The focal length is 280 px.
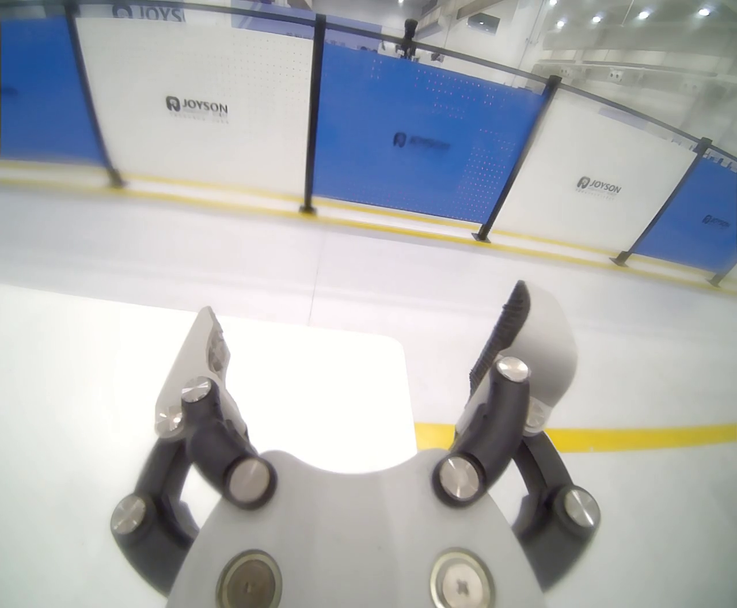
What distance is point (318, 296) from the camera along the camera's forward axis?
1.458 metres

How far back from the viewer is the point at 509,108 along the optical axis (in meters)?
1.747

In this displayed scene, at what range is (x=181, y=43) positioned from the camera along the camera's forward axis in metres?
1.472

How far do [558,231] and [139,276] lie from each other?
10.005 ft

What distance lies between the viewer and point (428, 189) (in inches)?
82.07

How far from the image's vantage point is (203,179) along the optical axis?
6.604 ft

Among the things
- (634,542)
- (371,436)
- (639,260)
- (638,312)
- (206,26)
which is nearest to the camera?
(371,436)

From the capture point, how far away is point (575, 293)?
6.187ft

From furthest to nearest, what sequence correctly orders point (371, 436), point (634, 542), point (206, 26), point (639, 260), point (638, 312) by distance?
point (639, 260) > point (638, 312) > point (206, 26) > point (634, 542) > point (371, 436)

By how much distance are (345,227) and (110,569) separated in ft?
6.316

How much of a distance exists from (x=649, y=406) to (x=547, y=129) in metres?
1.788

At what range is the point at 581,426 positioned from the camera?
3.780 feet

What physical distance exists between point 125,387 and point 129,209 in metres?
1.966

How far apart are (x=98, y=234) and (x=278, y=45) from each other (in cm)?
151.1

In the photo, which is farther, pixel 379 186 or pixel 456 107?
pixel 379 186

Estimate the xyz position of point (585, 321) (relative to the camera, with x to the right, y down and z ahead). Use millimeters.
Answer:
(1389, 185, 1683)

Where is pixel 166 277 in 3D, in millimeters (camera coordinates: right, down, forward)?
(-1020, -76, 1395)

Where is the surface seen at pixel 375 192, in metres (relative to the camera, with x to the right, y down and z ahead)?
(0.079, -0.751, 2.088)

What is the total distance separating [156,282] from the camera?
1357 mm

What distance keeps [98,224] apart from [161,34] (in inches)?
46.00

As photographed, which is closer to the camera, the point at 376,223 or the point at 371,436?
the point at 371,436

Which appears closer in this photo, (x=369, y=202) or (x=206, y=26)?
(x=206, y=26)

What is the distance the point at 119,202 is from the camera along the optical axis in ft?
5.867
